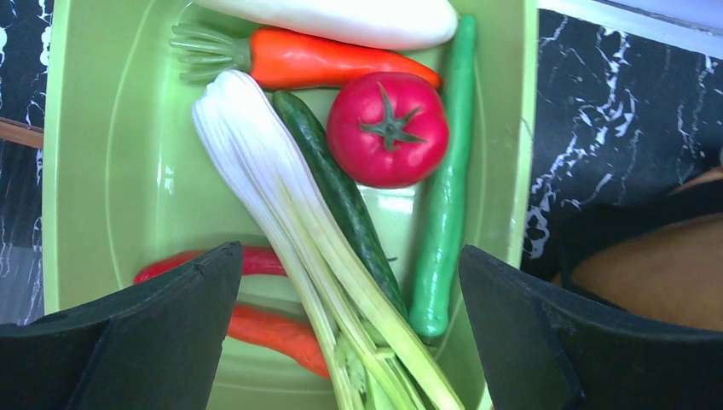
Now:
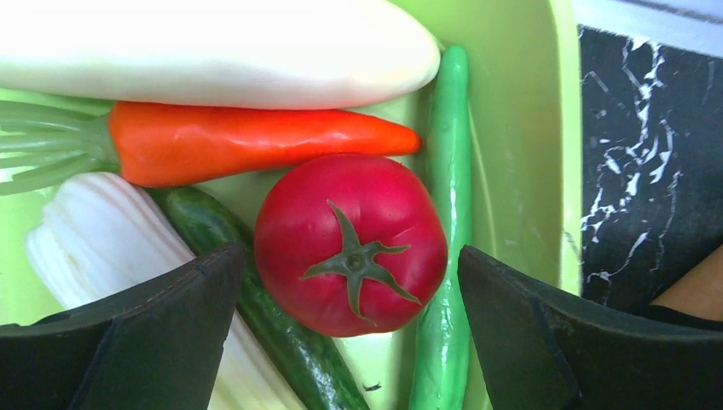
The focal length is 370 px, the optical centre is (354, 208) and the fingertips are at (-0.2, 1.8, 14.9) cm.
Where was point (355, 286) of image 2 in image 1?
[389, 142]
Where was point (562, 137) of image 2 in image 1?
[524, 73]
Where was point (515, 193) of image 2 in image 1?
[500, 107]
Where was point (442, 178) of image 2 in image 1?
[453, 101]
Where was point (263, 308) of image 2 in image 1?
[325, 172]
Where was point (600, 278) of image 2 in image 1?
[572, 205]
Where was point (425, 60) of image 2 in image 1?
[446, 19]
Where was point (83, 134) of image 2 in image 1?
[233, 46]
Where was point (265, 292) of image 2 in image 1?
[328, 159]
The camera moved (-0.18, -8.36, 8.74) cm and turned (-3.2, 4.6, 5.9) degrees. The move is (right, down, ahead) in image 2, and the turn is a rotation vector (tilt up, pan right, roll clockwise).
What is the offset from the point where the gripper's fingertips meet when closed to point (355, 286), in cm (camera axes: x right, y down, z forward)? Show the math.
Same point in image 1: (389, 142)
Lens distortion: small
With the camera's turn undone = (389, 142) rotated by (3.2, -4.6, -5.9) degrees = (351, 119)
Shift in y = 119 − 286 = -167 px
Pixels from centre = 119 − 208 = -89 px
Depth = (focal length × move down − pixels from centre × move ahead) ÷ shift = (370 × (-8.36) − (-89) × 8.74) ÷ (-167) = (-3093.2 − (-777.86)) ÷ (-167) = -2315.34 ÷ (-167) = 13.9 cm
Right of the camera = (x − centre x) × depth ÷ focal length = (355 − 354) × 13.9 ÷ 370 = 0.0 cm
Down from the camera = (y − centre y) × depth ÷ focal length = (286 − 208) × 13.9 ÷ 370 = 2.9 cm
Offset = (right, down, depth) − fingertips = (0.0, 2.9, 13.9) − (-0.2, 1.8, 14.9) = (0.2, 1.1, -1.0) cm
Would the fingertips close on that exact spot? yes
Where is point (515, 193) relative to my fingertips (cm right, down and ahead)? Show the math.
Same point in image 1: (500, 107)
Lens distortion: small
With the camera's turn undone = (500, 107) rotated by (3.2, -4.6, -5.9) degrees = (457, 75)
Shift in y = 75 − 193 = -118 px
Pixels from centre = 75 − 208 = -133 px
Depth = (focal length × move down − pixels from centre × move ahead) ÷ shift = (370 × (-8.36) − (-133) × 8.74) ÷ (-118) = (-3093.2 − (-1162.42)) ÷ (-118) = -1930.78 ÷ (-118) = 16.4 cm
Right of the camera = (x − centre x) × depth ÷ focal length = (515 − 354) × 16.4 ÷ 370 = 7.1 cm
Down from the camera = (y − centre y) × depth ÷ focal length = (193 − 208) × 16.4 ÷ 370 = -0.7 cm
Offset = (right, down, depth) − fingertips = (7.1, -0.7, 16.4) − (-0.2, 1.8, 14.9) = (7.3, -2.5, 1.5) cm
Would the fingertips close on that exact spot? no
